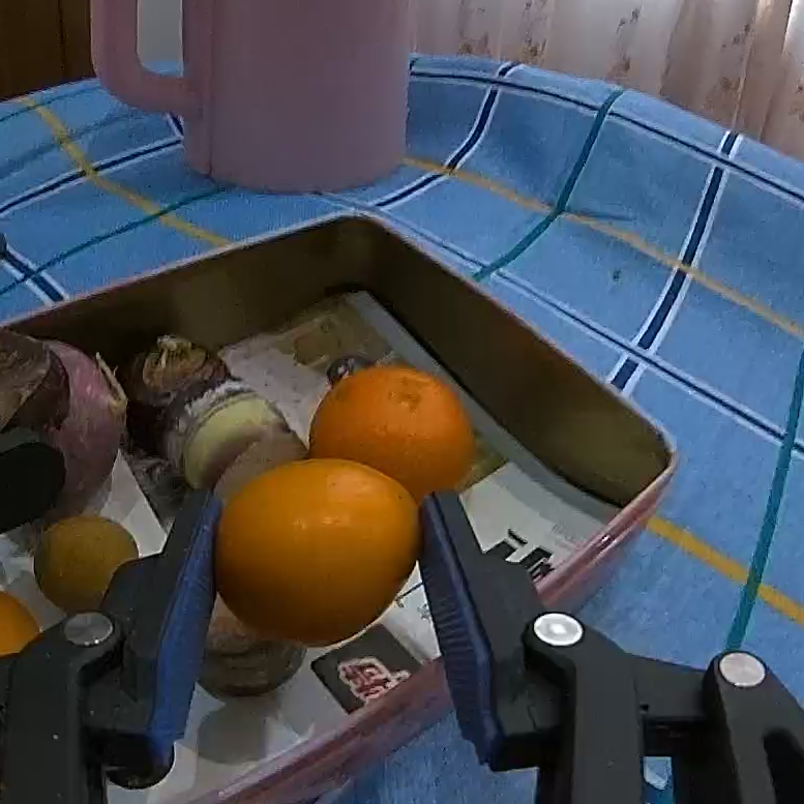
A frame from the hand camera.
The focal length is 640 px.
<question>Would the orange seen at [317, 543] need a longer hook than the cup seen at [288, 95] to pull it in to the camera?</question>
<answer>No.</answer>
<question>Suppose a haze effect is added that grows stronger toward the bottom of the picture; which of the cup seen at [288, 95] or the orange seen at [317, 543] looks hazier?</question>
<answer>The orange.</answer>
